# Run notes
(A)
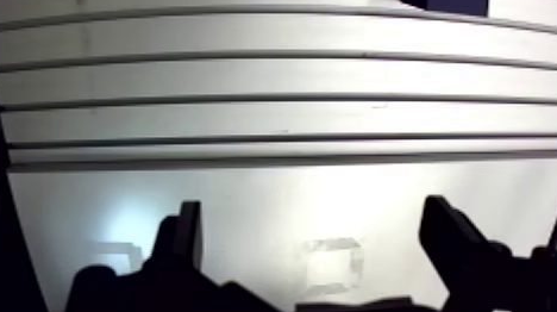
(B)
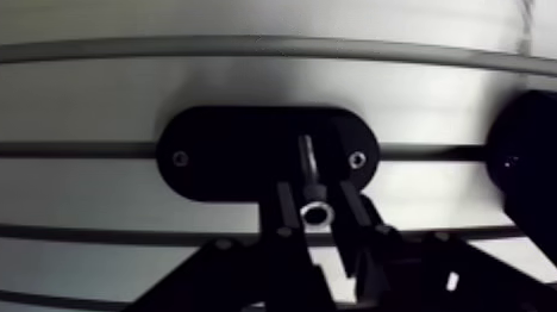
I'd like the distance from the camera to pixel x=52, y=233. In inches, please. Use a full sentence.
Relative to the camera, pixel x=52, y=233 sits at a depth of 9.1 inches.

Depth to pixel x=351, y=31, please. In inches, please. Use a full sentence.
Along the camera's viewing axis, pixel x=351, y=31 is 7.9 inches out.

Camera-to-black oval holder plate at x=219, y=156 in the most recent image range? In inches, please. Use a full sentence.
The distance from the camera to the black oval holder plate at x=219, y=156 in the most recent image is 8.1 inches.

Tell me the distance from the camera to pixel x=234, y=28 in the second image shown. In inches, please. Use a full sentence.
Pixel x=234, y=28 in the second image shown lies at roughly 7.7 inches from the camera.

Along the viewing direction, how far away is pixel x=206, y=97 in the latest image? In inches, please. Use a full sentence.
Pixel x=206, y=97 in the latest image lies at roughly 8.1 inches from the camera.

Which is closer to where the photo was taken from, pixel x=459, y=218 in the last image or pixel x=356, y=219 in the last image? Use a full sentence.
Of the two, pixel x=459, y=218 in the last image and pixel x=356, y=219 in the last image, the one nearest the camera is pixel x=356, y=219 in the last image.

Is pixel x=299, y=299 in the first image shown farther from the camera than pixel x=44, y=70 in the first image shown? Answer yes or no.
yes

